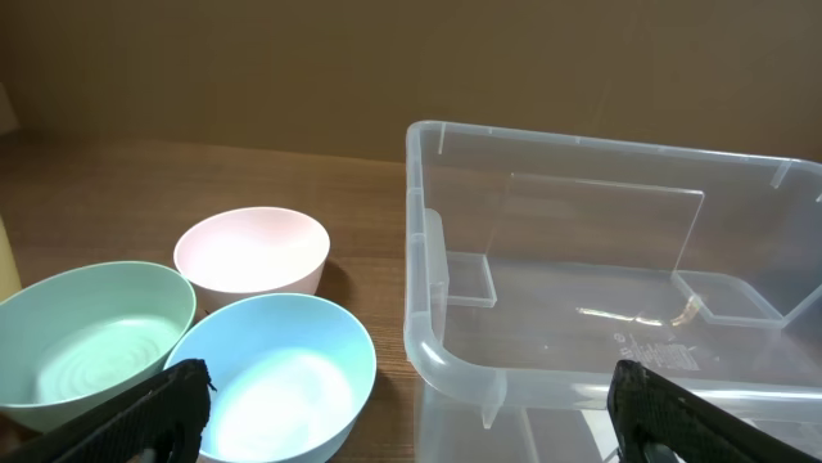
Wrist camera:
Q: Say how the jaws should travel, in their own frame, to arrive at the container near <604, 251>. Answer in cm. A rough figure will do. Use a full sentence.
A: It's 20 cm to the right, 13 cm down and 30 cm forward in the gripper's frame.
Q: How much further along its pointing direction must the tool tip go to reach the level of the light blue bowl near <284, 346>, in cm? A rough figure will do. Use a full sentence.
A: Along the gripper's pointing direction, the light blue bowl near <284, 346> lies ahead of the fingertips by 16 cm.
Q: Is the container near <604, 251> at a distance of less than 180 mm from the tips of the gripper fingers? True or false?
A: False.
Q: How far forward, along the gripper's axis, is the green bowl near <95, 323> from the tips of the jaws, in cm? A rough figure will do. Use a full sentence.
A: Counting only the direction the gripper points, the green bowl near <95, 323> is ahead of the jaw tips by 17 cm.
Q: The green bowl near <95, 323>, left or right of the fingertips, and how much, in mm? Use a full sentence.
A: The lateral shift required before the jaws line up with the green bowl near <95, 323> is 229 mm to the left.
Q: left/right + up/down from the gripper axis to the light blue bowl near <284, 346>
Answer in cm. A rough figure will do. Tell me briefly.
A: You'd move 9 cm to the left and 13 cm down.
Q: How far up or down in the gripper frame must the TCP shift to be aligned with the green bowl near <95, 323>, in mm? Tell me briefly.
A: It's 118 mm down in the gripper's frame.
